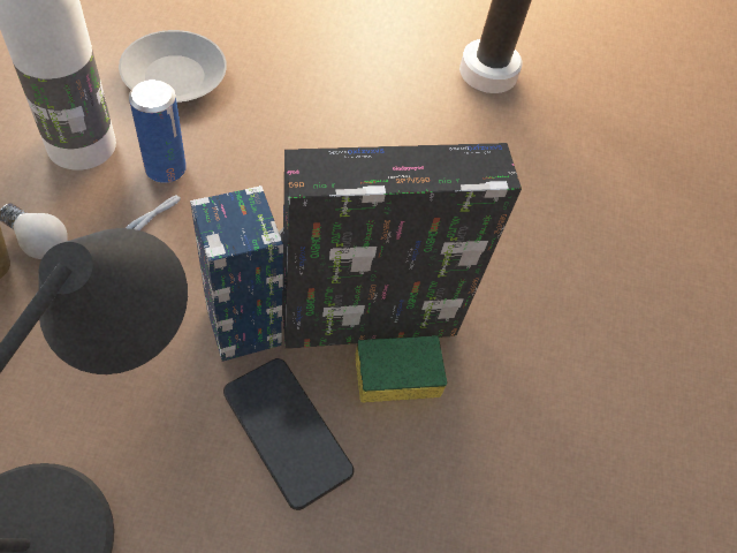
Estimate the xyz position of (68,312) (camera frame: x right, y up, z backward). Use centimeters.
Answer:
(-22.2, -2.7, -54.2)

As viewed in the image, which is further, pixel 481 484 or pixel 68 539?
pixel 481 484

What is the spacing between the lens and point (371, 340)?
818 millimetres

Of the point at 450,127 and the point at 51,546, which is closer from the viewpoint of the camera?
the point at 51,546

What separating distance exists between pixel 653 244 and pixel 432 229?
44.7 cm

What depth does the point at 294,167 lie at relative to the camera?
62.8cm

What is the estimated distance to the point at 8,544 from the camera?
64.4cm

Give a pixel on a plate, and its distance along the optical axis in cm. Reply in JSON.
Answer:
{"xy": [174, 62], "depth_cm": 106.8}

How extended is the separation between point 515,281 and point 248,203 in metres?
0.389

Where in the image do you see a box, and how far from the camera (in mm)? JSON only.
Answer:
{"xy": [389, 239], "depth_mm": 682}

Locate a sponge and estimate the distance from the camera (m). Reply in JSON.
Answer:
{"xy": [400, 369], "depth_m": 0.803}

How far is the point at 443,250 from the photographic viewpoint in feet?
2.334

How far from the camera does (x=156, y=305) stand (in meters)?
0.584

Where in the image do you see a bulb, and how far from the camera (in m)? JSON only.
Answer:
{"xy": [33, 229], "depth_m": 0.831}

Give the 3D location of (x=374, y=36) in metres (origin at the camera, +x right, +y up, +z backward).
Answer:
(0.010, 0.379, -1.154)

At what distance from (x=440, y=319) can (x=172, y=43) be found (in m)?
0.593

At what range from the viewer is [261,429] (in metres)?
0.779

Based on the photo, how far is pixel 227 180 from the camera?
96.6cm

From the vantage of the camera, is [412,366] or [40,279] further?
[412,366]

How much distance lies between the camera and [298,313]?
2.550 ft

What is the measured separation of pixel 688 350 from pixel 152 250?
2.149 feet
